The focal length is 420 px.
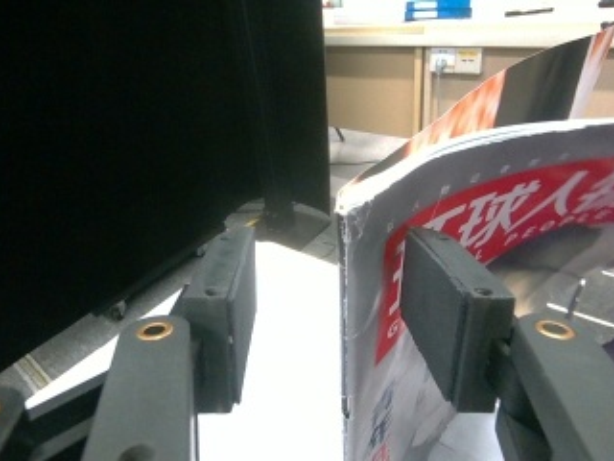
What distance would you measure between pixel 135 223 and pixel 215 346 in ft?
4.561

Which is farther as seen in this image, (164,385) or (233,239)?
(233,239)

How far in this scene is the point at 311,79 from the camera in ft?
4.524

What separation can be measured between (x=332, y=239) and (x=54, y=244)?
0.968 metres

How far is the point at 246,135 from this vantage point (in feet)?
5.229

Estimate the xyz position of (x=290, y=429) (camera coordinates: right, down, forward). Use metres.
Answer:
(-0.014, 0.163, 0.341)

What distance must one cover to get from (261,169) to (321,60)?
1.539ft

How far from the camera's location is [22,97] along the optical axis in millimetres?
983

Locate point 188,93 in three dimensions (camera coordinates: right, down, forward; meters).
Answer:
(-0.383, -0.444, 1.339)

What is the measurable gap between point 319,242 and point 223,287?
159.6cm

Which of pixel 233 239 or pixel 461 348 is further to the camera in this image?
pixel 233 239

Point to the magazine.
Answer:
[501, 202]

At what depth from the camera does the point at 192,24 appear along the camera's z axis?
4.136 ft

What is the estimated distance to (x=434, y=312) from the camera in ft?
0.271

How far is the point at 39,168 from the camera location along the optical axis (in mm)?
1067

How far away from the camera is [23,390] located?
122.8cm

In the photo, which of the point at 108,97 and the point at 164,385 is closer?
the point at 164,385

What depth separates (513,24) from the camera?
1256 mm
